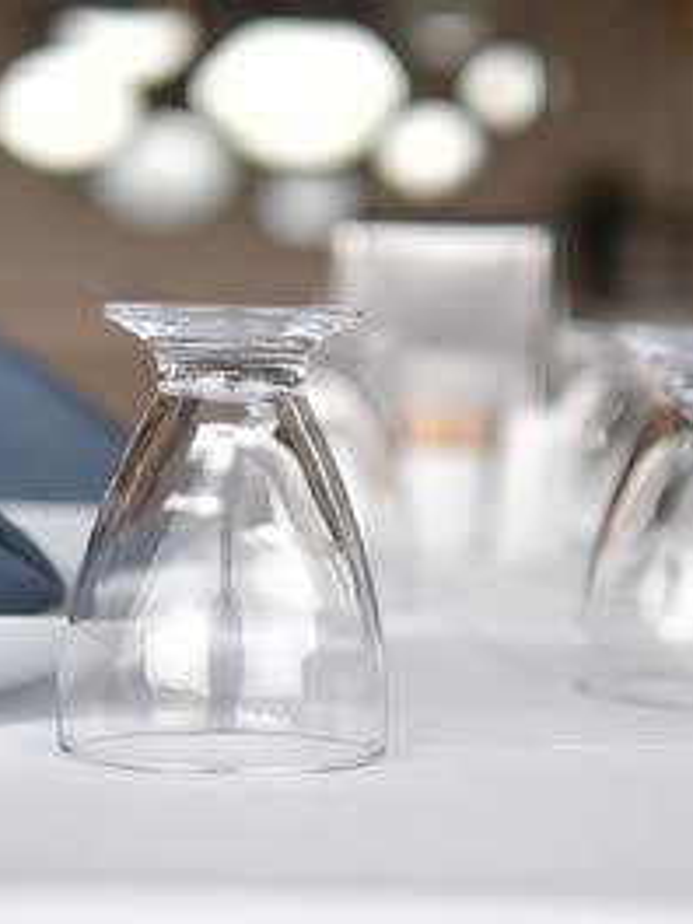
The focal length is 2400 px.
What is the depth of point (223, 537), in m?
0.770
